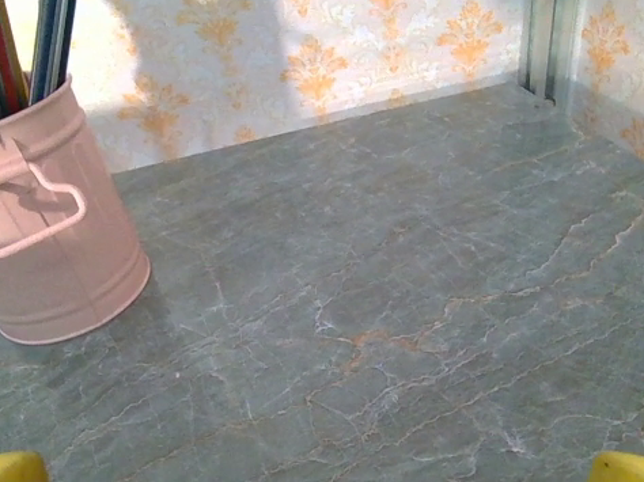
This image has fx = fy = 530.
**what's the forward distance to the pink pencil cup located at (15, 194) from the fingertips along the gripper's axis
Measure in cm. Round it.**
For the fingertips to be even with the pink pencil cup located at (15, 194), the arm must advance 16 centimeters.

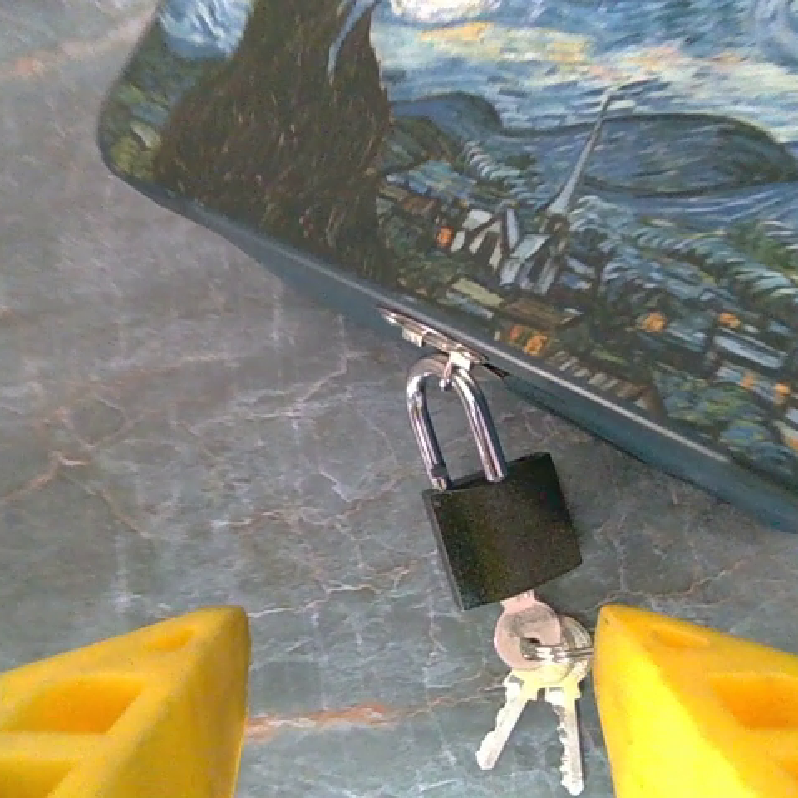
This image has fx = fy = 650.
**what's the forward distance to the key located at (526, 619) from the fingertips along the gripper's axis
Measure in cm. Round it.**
For the fingertips to be even with the key located at (526, 619), the arm must advance 5 centimeters.

